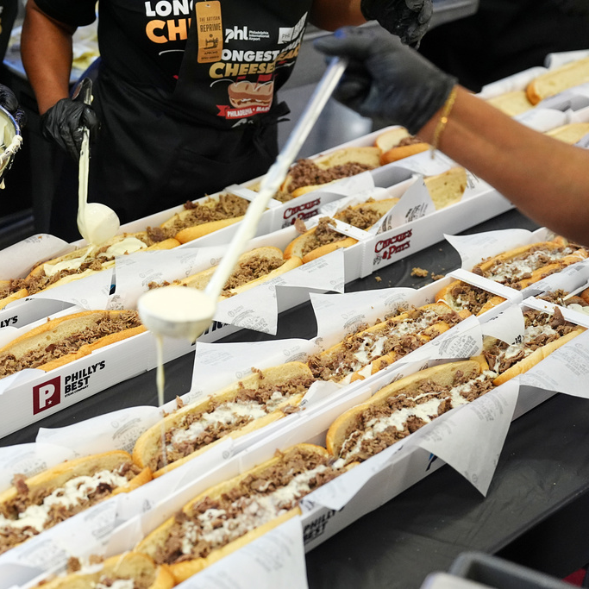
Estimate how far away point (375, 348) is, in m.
1.601
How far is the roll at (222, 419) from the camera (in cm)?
148.2
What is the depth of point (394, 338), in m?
1.601
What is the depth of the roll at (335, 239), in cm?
192.5
